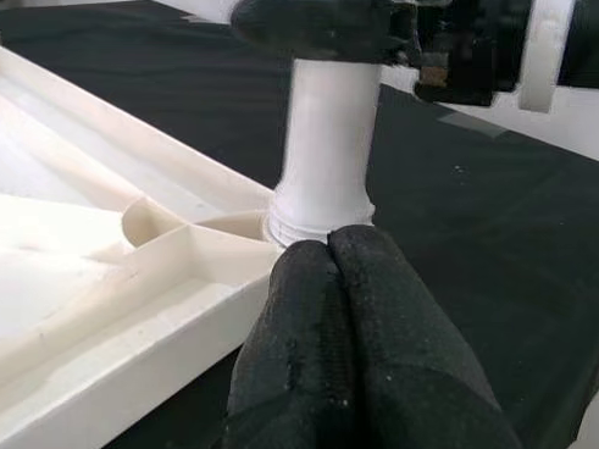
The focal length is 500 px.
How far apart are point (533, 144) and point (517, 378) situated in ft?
0.92

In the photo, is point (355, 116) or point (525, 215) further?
point (525, 215)

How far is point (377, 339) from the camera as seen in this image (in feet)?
0.21

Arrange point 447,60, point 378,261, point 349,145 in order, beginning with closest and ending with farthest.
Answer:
1. point 378,261
2. point 447,60
3. point 349,145

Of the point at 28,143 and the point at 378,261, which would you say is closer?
the point at 378,261

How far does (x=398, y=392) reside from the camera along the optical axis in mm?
60

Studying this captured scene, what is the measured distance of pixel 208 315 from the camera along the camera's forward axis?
0.19 meters

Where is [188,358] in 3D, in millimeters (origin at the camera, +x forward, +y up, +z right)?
(190, -51, -42)

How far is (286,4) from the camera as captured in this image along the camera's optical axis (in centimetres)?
16.4

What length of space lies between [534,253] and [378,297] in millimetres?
270

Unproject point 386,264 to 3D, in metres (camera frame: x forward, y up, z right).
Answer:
(0.076, -0.006, 0.013)

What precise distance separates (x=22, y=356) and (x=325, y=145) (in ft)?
0.47

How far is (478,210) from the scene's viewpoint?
341 millimetres

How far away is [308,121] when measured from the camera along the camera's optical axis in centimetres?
20.3

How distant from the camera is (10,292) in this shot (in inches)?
8.88

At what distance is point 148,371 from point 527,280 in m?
0.21

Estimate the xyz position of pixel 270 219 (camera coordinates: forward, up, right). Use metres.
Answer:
(0.235, 0.003, -0.014)

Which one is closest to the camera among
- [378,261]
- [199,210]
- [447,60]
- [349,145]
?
[378,261]

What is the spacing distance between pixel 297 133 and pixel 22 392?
14.5 centimetres

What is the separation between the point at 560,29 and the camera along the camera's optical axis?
0.14 metres

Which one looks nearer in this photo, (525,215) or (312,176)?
(312,176)

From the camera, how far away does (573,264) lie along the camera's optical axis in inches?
11.74

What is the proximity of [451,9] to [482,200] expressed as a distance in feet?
0.74
